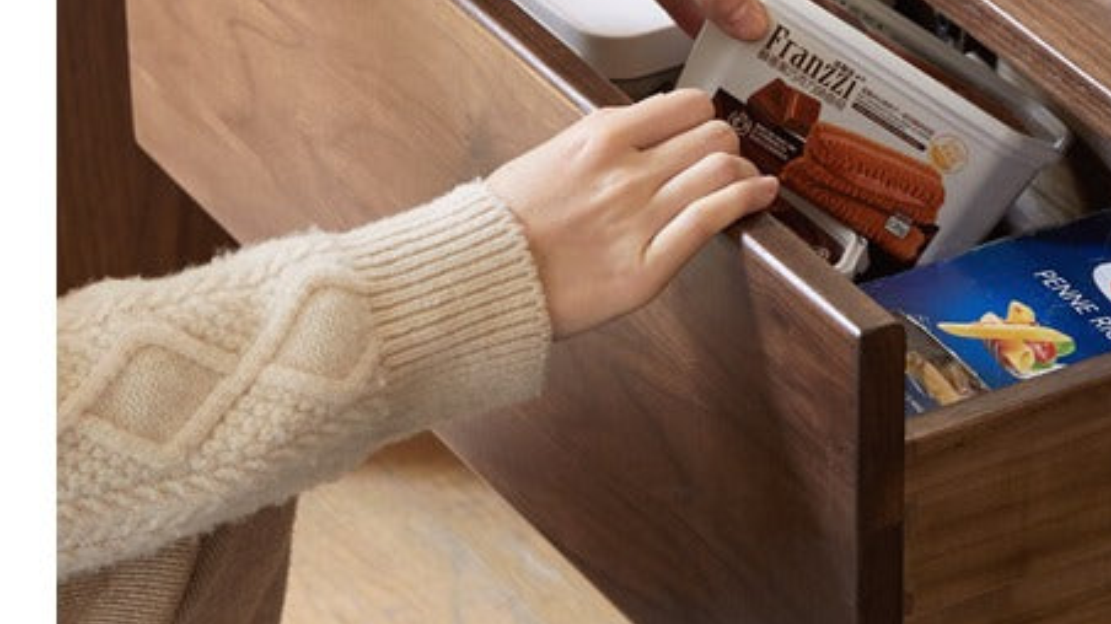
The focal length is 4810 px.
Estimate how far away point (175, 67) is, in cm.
251.8
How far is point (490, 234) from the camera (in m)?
2.10
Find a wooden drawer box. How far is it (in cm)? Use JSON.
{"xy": [699, 382], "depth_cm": 214.1}
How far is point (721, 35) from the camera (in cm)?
227.3
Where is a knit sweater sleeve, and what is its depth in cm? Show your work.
Pixel: (283, 369)
Edge pixels: (57, 463), (534, 266)
Span in pixels = √((534 - 57)² + (463 - 266)²) = 516 px
Actual span ≈ 22.3 cm
Distance from the camera = focal length × actual span / span in pixels = 4810 × 22.3 / 516 = 207.9 cm
